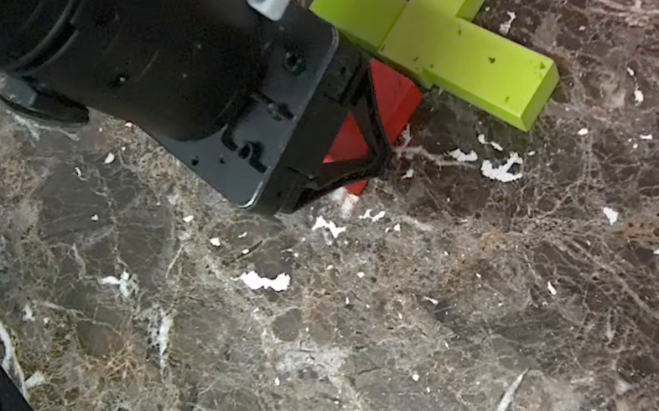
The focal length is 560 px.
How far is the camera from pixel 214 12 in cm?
20.4

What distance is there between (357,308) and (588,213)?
0.390 feet

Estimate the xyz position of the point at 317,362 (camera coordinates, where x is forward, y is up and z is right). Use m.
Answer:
(0.284, -0.072, -0.004)

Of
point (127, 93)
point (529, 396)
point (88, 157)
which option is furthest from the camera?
point (88, 157)

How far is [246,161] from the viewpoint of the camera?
21.7cm

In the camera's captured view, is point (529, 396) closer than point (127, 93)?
No

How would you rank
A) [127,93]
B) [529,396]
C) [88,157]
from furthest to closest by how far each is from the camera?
[88,157], [529,396], [127,93]

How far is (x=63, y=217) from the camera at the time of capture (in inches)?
16.60

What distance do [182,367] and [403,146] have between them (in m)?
0.160

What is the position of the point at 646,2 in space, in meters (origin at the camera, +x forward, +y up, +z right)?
(0.248, 0.092, 0.149)

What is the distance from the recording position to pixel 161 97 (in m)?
0.202

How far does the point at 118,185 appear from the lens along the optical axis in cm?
40.4

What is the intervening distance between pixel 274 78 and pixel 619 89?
151 mm

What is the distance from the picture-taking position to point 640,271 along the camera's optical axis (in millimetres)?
211

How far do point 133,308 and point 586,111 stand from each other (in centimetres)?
27.0

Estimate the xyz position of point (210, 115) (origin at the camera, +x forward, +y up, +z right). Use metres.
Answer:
(0.215, 0.027, -0.036)

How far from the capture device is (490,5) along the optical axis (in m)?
0.296

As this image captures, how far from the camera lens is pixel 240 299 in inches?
12.73

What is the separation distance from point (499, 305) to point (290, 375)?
11.1cm

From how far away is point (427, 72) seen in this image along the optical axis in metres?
0.288

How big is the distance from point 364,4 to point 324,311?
155mm

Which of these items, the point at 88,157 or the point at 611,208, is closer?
the point at 611,208
